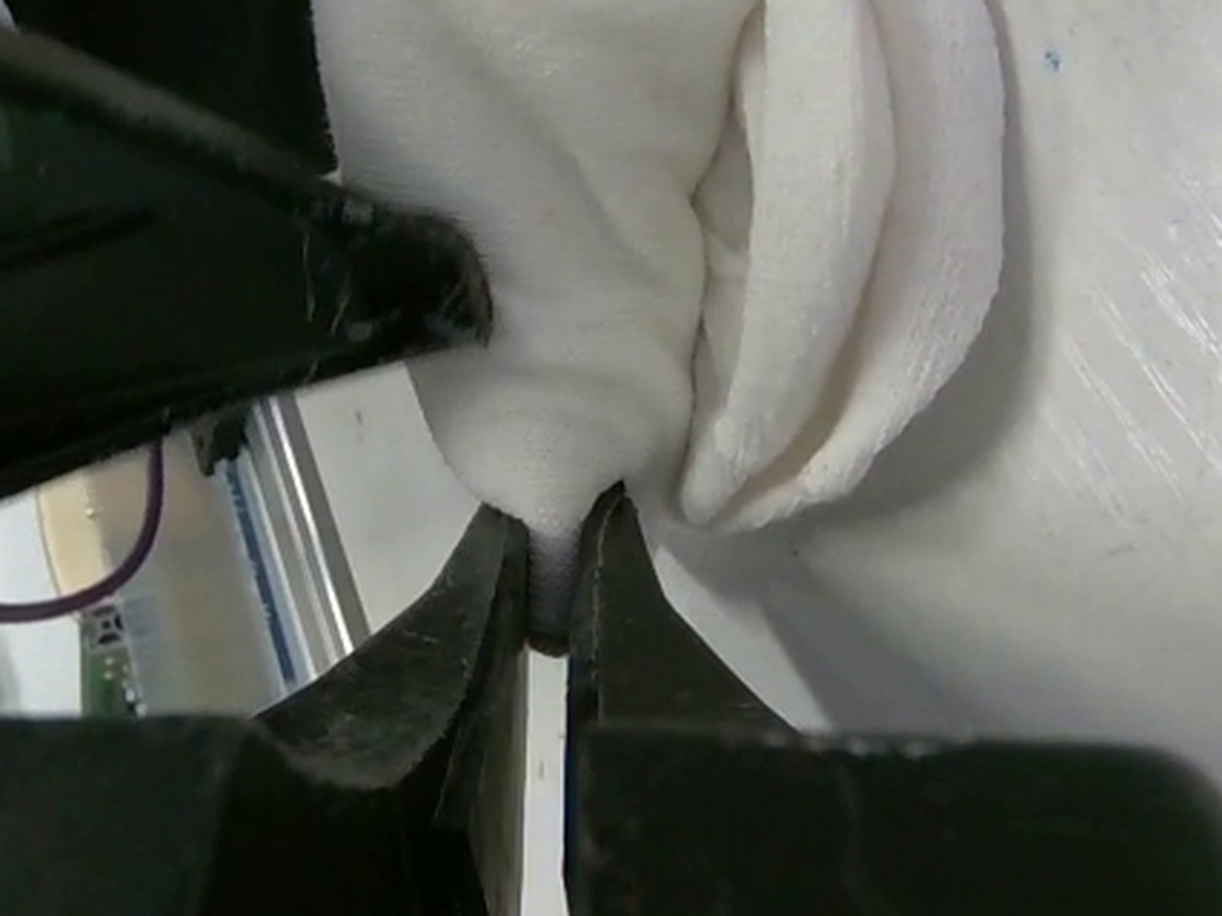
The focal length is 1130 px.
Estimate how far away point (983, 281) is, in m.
0.106
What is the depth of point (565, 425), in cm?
12.8
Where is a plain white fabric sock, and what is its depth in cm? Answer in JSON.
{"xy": [659, 32], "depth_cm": 11.1}
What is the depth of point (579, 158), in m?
0.118
